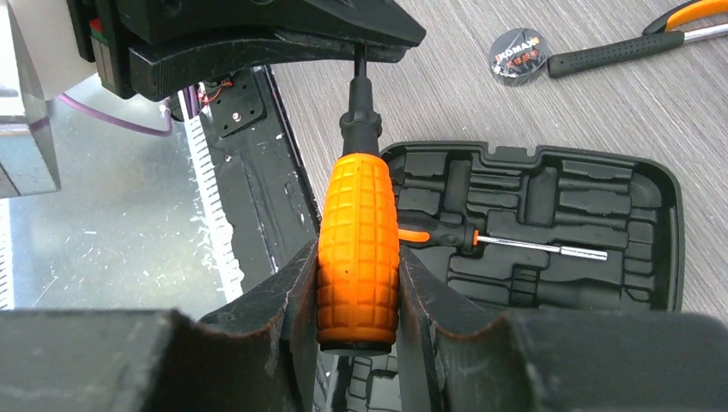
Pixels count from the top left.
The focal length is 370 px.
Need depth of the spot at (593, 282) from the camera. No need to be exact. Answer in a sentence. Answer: Relative to the camera, the spot at (593, 282) sits at a depth of 12 inches.
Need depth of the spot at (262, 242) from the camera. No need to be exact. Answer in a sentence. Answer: Relative to the camera, the spot at (262, 242) sits at a depth of 16 inches.
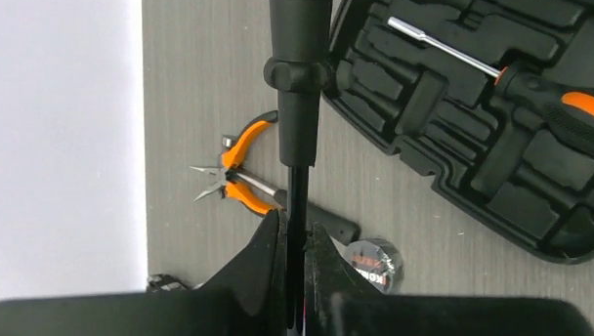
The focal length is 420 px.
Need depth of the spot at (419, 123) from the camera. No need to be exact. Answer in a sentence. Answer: Relative to the camera, the spot at (419, 123) sits at a depth of 12 inches.
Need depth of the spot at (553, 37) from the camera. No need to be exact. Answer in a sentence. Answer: Relative to the camera, the spot at (553, 37) sits at a depth of 10 inches.
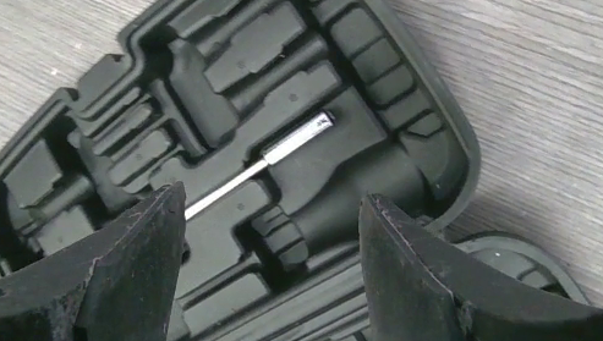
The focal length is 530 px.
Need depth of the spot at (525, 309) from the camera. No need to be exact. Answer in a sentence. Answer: Relative to the camera, the spot at (525, 309) sits at a depth of 3 inches.
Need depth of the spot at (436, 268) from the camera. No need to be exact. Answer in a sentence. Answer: Relative to the camera, the spot at (436, 268) sits at a depth of 4 inches.
